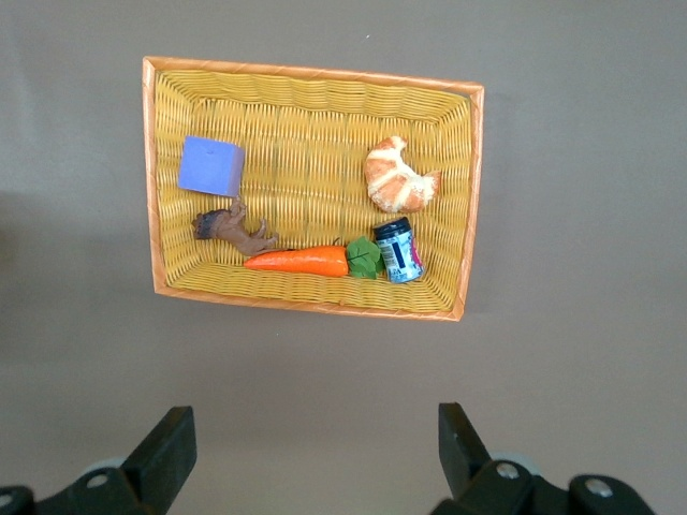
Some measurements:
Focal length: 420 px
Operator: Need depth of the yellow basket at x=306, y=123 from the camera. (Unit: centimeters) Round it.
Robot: 53 centimeters
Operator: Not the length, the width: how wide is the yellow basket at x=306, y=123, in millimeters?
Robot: 391 millimeters
